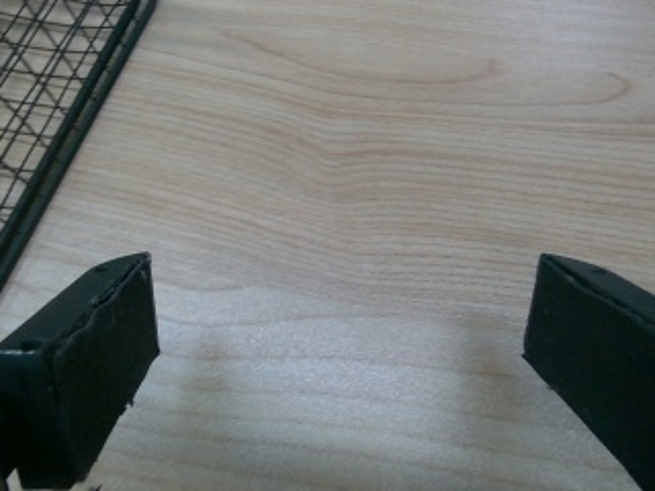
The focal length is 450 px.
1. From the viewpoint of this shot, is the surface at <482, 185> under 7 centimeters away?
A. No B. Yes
A
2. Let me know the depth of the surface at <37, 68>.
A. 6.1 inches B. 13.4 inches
A
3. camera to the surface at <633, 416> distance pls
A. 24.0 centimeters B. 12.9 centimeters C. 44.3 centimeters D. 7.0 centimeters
D
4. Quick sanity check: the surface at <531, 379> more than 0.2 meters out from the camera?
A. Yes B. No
B
